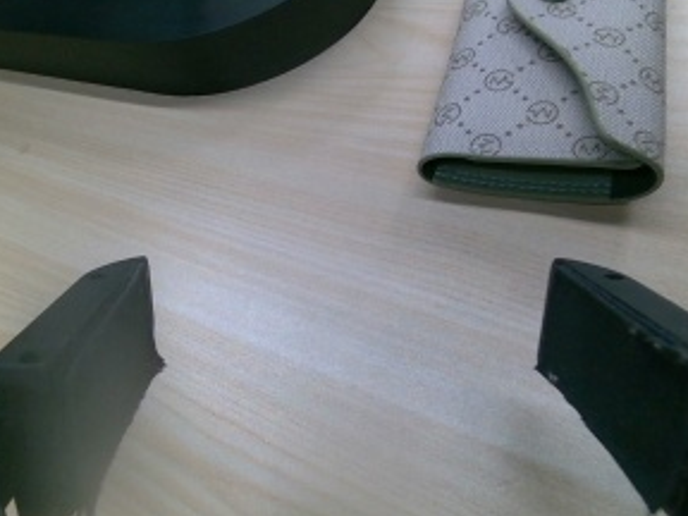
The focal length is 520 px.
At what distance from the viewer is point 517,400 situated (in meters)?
0.14

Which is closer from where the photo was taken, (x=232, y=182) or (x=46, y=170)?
(x=232, y=182)

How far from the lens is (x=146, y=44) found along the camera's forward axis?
20.2 cm

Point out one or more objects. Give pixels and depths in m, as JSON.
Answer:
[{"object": "pouch", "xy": [557, 75], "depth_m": 0.158}]

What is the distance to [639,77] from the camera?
0.15 m

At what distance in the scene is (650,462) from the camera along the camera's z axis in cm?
7.4

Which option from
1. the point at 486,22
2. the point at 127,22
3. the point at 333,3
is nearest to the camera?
the point at 486,22

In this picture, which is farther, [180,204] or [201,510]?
[180,204]

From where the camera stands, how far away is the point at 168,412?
0.15 m

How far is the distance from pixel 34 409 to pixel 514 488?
0.11m

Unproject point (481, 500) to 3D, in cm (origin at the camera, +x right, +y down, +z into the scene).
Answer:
(3.2, 5.7, 12.6)

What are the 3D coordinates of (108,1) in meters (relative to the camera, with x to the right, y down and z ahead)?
(-0.133, -0.145, 0.280)

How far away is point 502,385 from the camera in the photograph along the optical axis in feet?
0.46

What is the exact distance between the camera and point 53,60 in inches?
9.43

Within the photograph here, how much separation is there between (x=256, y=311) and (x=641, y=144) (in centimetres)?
11.6

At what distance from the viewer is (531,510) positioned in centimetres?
12.4

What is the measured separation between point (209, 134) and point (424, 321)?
119 mm

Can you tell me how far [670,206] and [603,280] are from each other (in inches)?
3.40
